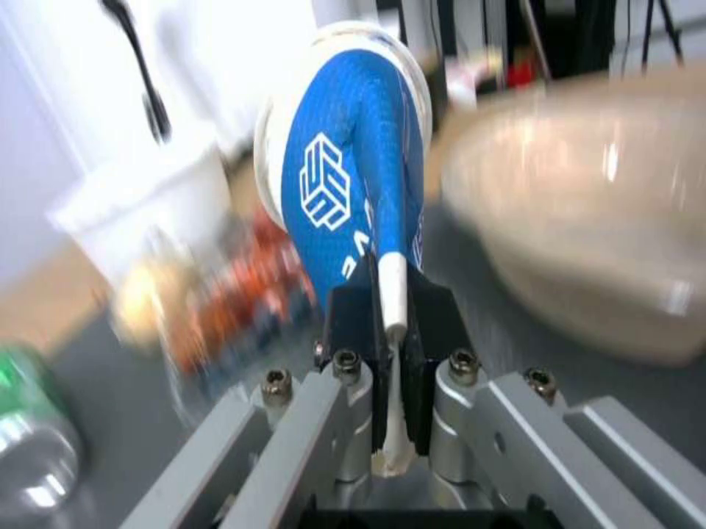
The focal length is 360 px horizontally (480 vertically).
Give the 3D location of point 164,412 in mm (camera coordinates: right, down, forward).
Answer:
(-159, 93, 297)

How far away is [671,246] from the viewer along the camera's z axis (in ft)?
0.764

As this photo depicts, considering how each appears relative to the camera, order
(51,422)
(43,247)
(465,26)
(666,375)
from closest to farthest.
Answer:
(666,375), (51,422), (43,247), (465,26)

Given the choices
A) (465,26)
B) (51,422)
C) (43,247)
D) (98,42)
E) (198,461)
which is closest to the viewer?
(198,461)

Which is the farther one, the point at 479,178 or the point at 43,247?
the point at 43,247

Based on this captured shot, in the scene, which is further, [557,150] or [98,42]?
[98,42]

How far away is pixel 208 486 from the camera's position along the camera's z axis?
2.57 inches

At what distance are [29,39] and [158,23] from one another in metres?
0.465

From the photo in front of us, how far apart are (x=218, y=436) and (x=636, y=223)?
0.300 metres

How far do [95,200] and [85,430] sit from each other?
31.9 cm

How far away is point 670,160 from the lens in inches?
9.42

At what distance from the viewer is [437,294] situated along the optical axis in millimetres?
114

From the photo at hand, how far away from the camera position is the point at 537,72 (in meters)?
2.166

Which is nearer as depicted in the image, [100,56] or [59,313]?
[59,313]

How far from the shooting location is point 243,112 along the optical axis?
2.465 feet

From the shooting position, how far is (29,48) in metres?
0.935

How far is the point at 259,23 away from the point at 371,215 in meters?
0.594

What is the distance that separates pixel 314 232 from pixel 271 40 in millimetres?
570

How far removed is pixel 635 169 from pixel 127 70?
99.0 cm

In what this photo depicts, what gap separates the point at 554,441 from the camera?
65 mm

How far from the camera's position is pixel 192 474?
6.6cm

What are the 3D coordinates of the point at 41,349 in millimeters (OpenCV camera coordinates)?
(-400, 81, 452)

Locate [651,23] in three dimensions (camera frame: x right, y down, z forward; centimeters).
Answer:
(150.9, -91.6, 178.3)
